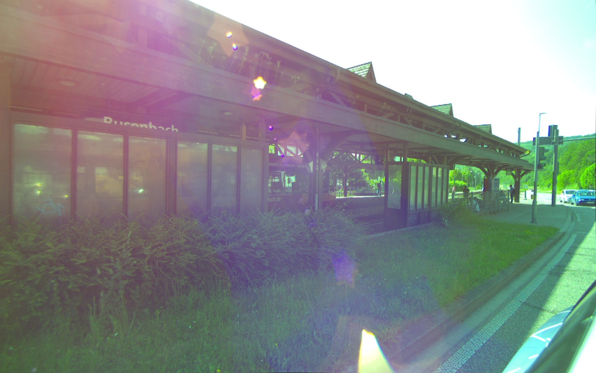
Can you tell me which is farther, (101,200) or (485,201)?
(485,201)

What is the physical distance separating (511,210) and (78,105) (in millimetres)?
22303

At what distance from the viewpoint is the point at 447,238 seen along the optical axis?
25.2 ft

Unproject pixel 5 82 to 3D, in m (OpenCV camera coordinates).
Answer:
(-3.73, -1.25, 3.99)

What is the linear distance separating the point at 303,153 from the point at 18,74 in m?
6.29

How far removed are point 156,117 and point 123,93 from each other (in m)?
0.90

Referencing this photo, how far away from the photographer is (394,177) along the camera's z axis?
35.4 ft

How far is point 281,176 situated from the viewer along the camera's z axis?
18.5 meters

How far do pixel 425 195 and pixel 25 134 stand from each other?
11105mm

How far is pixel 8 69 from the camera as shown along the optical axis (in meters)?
3.87

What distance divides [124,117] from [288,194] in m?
13.8

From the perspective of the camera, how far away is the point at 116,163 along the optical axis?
4.22 m

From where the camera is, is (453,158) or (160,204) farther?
(453,158)

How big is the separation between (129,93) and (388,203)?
28.7 ft

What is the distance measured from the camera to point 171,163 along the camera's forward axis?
4.72m

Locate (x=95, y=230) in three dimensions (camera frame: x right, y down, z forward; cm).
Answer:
(-222, 51, 344)

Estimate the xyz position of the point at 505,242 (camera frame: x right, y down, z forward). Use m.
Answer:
(5.00, 1.36, 7.27)

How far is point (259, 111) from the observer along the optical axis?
19.6ft

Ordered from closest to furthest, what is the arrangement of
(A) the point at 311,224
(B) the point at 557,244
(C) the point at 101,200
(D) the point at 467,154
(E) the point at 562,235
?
(A) the point at 311,224 < (B) the point at 557,244 < (E) the point at 562,235 < (C) the point at 101,200 < (D) the point at 467,154

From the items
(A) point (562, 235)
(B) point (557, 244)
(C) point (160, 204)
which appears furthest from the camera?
(A) point (562, 235)

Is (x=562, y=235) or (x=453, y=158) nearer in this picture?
(x=562, y=235)

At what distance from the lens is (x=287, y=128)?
8164 mm

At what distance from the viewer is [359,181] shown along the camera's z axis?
39874mm
